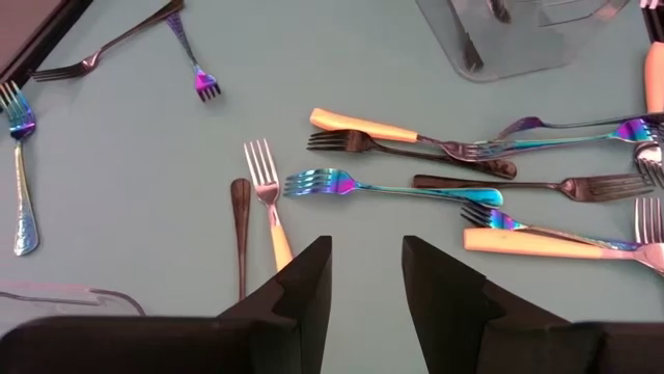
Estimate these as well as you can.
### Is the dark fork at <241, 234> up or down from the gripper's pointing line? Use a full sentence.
In gripper coordinates, pointing straight at the dark fork at <241, 234> requires the gripper to move down.

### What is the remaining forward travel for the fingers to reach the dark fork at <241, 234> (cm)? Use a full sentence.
Along the tool axis, the dark fork at <241, 234> sits beyond the tool tip by 17.4 centimetres.

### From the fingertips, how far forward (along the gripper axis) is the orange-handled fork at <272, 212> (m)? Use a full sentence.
The orange-handled fork at <272, 212> lies ahead of the gripper tips, along the gripper axis, by 0.187 metres.

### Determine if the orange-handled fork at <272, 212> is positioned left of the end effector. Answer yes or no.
yes

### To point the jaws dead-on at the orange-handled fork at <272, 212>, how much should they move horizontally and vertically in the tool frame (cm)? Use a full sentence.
To center the orange-handled fork at <272, 212> on the tool axis, the gripper moves 6.9 centimetres to the left and 6.9 centimetres down.

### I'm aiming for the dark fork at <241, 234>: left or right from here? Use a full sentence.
To center on the dark fork at <241, 234>, the arm must translate left.

